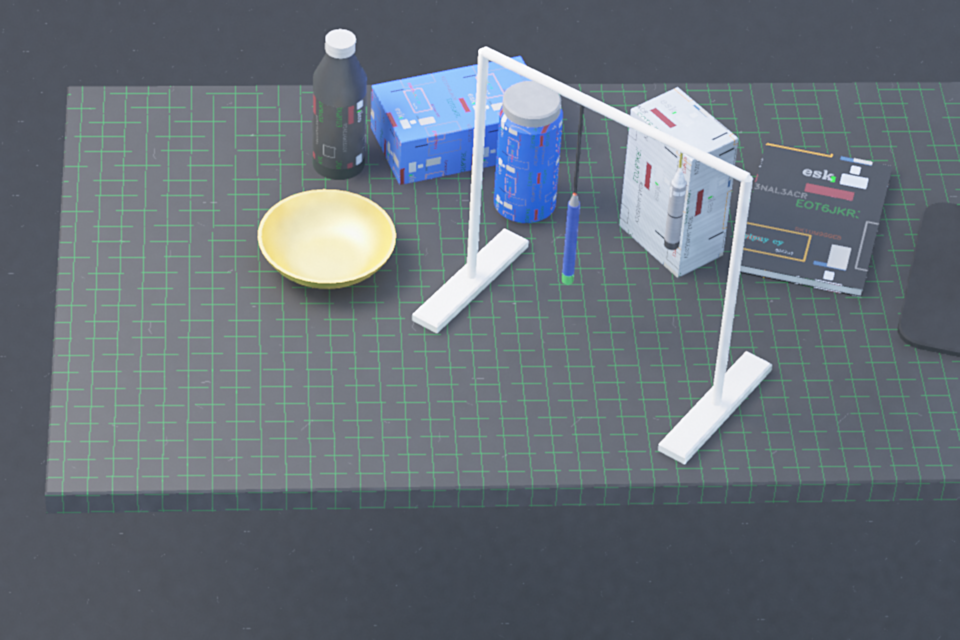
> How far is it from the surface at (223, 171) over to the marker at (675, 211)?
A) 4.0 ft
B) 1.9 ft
B)
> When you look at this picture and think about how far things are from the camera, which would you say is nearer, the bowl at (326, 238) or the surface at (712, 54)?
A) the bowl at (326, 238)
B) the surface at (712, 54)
A)
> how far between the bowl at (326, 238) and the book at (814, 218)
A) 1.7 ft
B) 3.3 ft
A)
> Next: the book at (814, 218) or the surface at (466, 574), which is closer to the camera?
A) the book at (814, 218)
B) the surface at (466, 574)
A)
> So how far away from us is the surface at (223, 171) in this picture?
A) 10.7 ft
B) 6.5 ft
A)
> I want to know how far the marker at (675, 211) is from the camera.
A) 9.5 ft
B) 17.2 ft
A)
